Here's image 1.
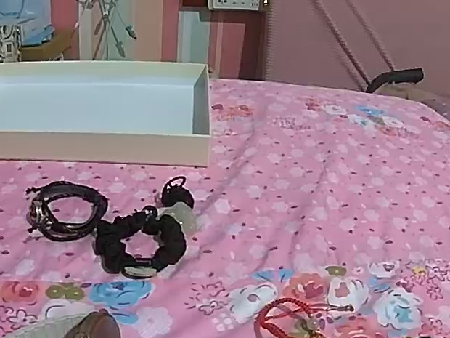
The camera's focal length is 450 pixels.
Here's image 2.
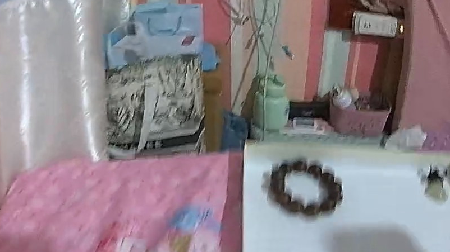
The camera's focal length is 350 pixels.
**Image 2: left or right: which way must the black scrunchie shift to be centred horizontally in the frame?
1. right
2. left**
2. left

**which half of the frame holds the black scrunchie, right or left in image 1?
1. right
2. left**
2. left

